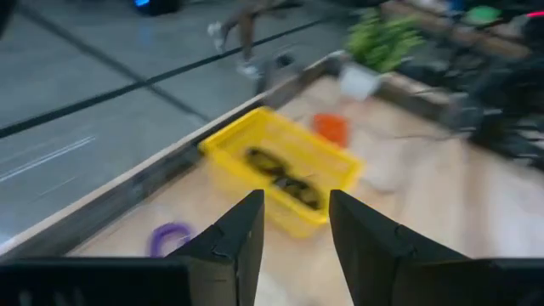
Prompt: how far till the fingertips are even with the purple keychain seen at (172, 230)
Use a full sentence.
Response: Only counting the approach direction, the purple keychain seen at (172, 230) is forward of the fingertip plane by 132mm.

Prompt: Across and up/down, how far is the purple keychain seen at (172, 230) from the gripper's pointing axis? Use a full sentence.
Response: The alignment correction needed for the purple keychain seen at (172, 230) in the gripper frame is 110mm left and 106mm down.

